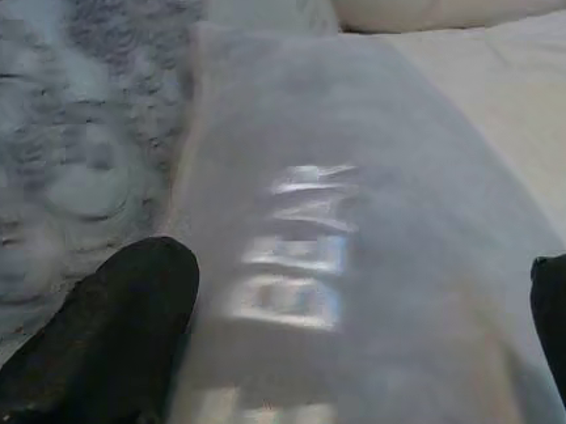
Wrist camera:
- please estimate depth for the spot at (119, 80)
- ~27.5 cm
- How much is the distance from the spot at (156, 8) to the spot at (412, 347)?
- ~28.5 cm
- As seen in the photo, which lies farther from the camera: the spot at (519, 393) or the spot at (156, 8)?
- the spot at (156, 8)
